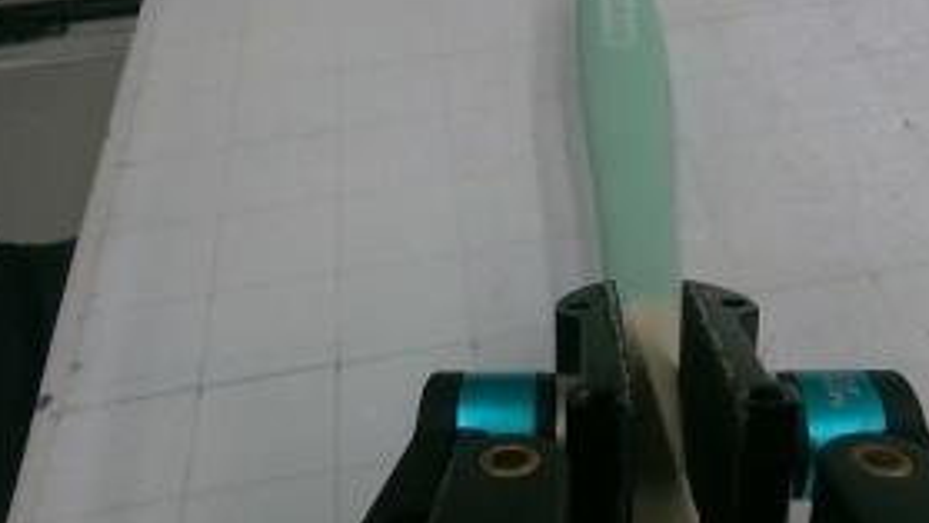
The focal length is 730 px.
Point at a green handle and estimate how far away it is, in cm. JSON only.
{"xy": [617, 18], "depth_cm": 15.5}
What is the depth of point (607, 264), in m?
0.110
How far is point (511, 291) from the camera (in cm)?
13.1
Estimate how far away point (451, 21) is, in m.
0.177
